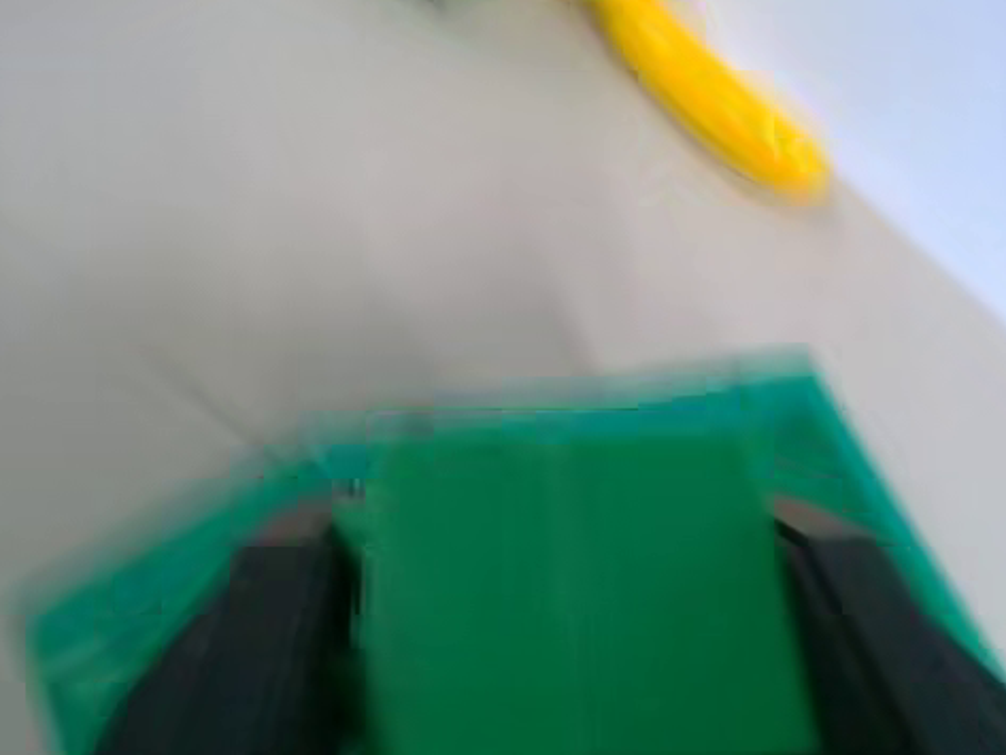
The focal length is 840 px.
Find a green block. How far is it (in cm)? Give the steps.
Pixel: (575, 605)
Opposite edges: (363, 607), (782, 595)
Size in pixels = sqrt((782 - 363)^2 + (607 - 595)^2) = 419 px
Physical size: about 3.7 cm
Depth = focal length * physical size / size in pixels = 840 * 3.7 / 419 = 7.4 cm
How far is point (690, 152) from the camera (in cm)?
34.3
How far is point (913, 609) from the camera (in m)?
0.067
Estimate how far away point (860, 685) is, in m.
0.063
